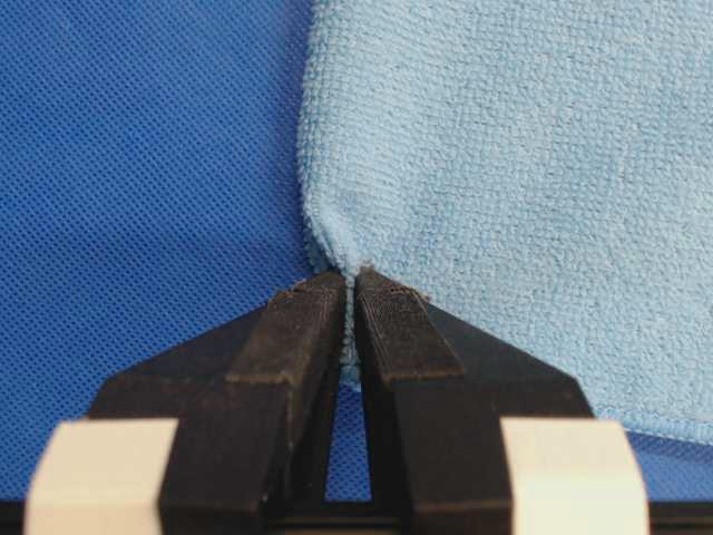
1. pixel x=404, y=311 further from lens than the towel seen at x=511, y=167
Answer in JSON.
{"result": false}
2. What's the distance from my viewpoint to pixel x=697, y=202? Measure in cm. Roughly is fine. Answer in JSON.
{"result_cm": 16}
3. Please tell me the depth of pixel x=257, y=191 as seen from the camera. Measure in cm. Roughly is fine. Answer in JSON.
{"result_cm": 16}
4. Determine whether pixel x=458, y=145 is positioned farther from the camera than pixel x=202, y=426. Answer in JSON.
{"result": true}
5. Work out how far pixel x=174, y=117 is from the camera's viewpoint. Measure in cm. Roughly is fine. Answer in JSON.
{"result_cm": 16}
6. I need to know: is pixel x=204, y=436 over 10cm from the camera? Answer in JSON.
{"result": false}
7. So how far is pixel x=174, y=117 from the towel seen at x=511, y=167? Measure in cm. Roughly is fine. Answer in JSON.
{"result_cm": 8}
